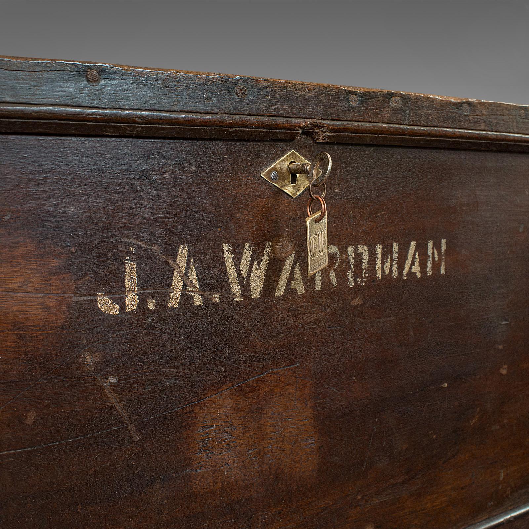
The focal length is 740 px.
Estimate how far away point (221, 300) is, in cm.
59.3
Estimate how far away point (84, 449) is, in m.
0.56
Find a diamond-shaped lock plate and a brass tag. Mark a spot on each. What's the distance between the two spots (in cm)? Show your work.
Diamond-shaped lock plate: pixel (287, 176), depth ≈ 60.6 cm
Brass tag: pixel (316, 243), depth ≈ 58.9 cm
Offset across the image ≈ 6.0 cm
Depth offset = 60.6 - 58.9 = 1.7 cm
Distance = √(offset across the image² + depth offset²) = √(6.0² + 1.7²) = 6.2 cm
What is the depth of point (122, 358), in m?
0.57
